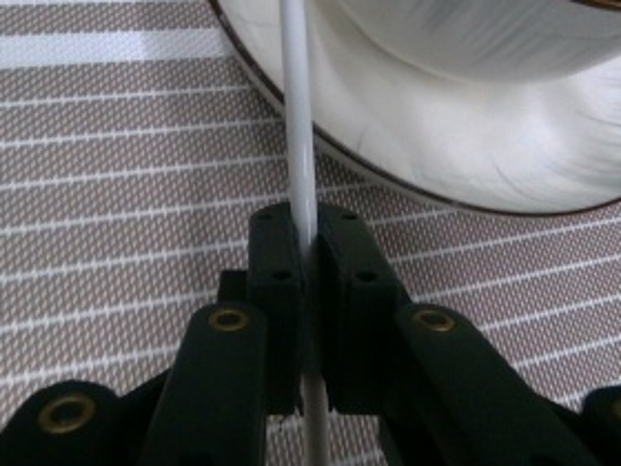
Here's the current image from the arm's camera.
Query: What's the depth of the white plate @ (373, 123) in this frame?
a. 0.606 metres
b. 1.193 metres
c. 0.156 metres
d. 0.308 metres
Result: c
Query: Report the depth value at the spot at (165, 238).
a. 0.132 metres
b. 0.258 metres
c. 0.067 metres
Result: a
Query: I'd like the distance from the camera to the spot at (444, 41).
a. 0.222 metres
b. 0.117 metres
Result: b
